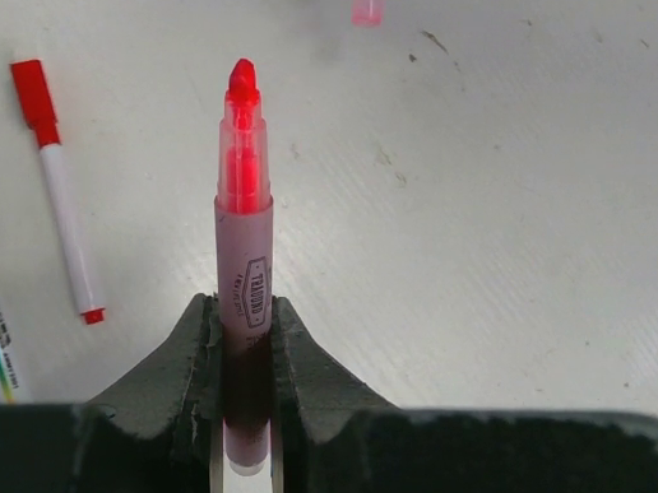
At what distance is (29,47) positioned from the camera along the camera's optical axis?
211mm

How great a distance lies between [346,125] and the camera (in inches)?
10.06

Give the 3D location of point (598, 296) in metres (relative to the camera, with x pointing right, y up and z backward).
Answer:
(0.132, -0.024, -0.292)

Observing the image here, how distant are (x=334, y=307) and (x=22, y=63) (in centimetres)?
16.1

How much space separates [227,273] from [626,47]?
29.9cm

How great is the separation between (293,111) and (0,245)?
0.442 ft

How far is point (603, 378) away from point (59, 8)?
30.3cm

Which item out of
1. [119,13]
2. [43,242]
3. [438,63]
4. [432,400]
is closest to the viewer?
[43,242]

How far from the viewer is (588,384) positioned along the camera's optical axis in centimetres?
28.4

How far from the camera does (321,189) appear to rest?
0.813 ft

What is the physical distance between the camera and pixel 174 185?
0.225 metres

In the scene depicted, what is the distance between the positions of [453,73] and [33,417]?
27.5 cm

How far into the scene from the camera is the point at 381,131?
0.857 feet

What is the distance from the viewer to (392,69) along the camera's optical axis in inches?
10.51

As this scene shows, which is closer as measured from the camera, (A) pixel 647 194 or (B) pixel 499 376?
(B) pixel 499 376

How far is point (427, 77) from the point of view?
0.896ft

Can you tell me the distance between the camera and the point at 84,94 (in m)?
0.217

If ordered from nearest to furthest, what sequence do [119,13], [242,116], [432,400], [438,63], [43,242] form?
[242,116]
[43,242]
[119,13]
[432,400]
[438,63]

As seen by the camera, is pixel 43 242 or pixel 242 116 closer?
pixel 242 116

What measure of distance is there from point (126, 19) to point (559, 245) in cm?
22.9

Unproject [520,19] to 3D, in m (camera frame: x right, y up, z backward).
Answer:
(0.097, 0.117, -0.296)

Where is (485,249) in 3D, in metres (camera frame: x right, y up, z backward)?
(0.073, -0.001, -0.273)

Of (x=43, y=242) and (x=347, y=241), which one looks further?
(x=347, y=241)
